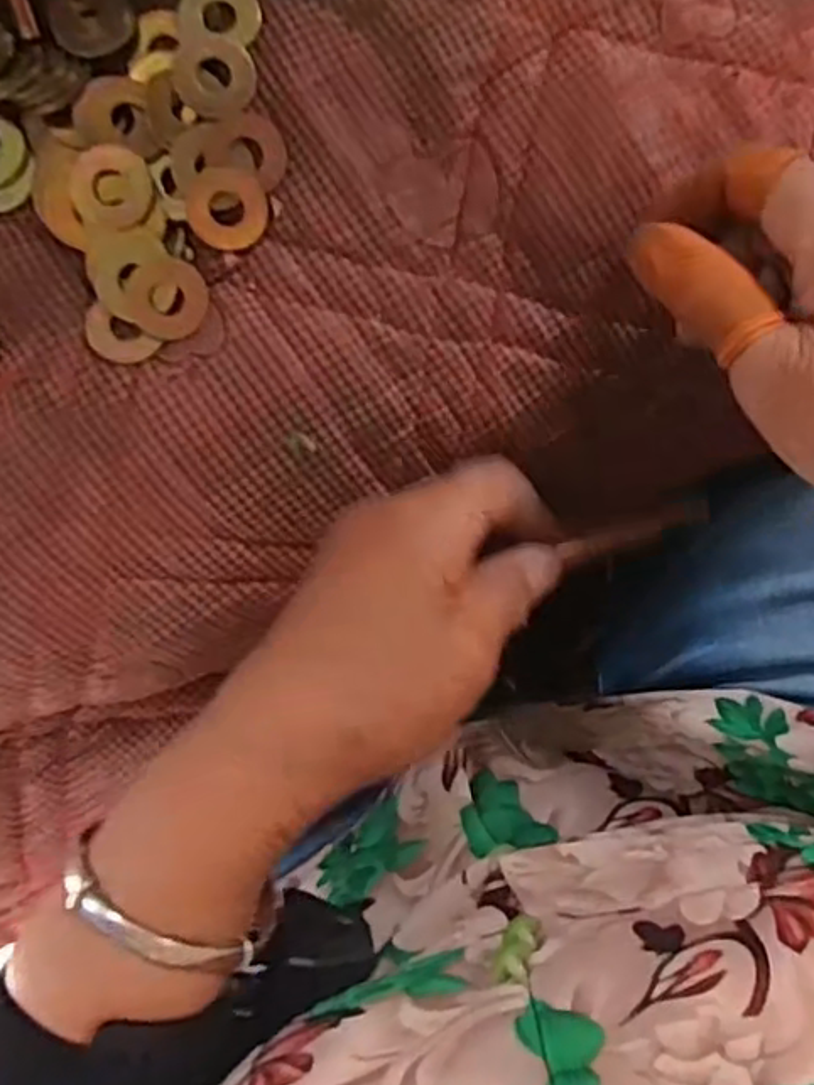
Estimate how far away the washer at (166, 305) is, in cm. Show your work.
Opposite edges: (167, 256), (167, 343)
Physical size ≈ 2.7 cm
Apparent size = 343 − 256 = 87 px
Focal length ≈ 940 px
Depth = focal length × physical size ÷ apparent size = 940 × 2.7 ÷ 87 = 29.2 cm
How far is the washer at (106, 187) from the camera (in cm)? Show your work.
Opposite edges: (112, 144), (112, 229)
Physical size ≈ 2.6 cm
Apparent size = 229 − 144 = 85 px
Depth = focal length × physical size ÷ apparent size = 940 × 2.6 ÷ 85 = 28.8 cm
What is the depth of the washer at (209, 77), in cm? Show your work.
Opposite edges: (171, 76), (257, 75)
Physical size ≈ 2.6 cm
Apparent size = √((257 − 171)² + (76 − 75)²) = 86 px
Depth = focal length × physical size ÷ apparent size = 940 × 2.6 ÷ 86 = 28.4 cm
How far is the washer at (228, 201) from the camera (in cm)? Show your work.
Opposite edges: (184, 208), (270, 208)
Physical size ≈ 2.7 cm
Apparent size = 270 − 184 = 86 px
Depth = focal length × physical size ÷ apparent size = 940 × 2.7 ÷ 86 = 29.5 cm
